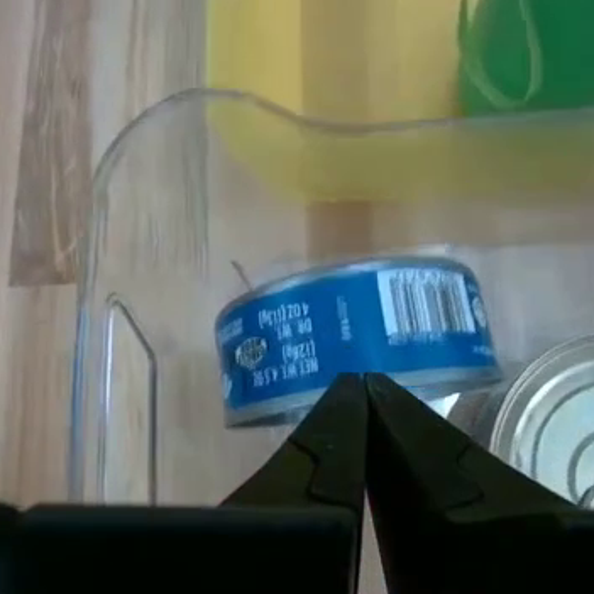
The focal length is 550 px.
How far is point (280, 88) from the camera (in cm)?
24.9
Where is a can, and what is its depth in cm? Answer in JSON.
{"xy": [383, 315], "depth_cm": 13.3}
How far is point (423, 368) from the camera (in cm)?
13.2
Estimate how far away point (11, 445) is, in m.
0.222
